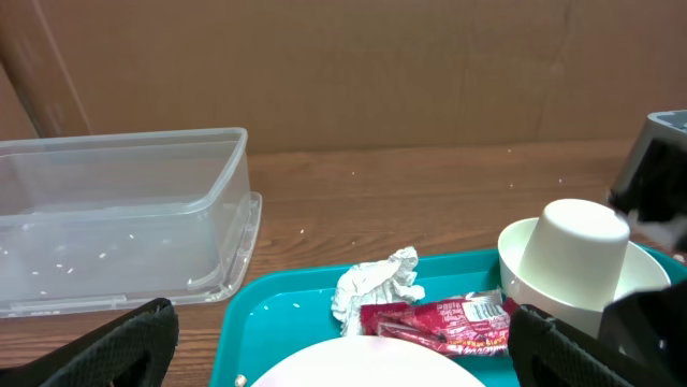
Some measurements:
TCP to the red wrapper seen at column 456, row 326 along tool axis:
0.13 metres.
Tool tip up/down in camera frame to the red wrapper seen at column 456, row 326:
Down.
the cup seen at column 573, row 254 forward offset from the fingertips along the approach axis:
0.13 metres.
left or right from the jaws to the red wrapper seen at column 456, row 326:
Right.
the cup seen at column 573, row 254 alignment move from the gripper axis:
Right by 0.17 metres, then down by 0.08 metres.
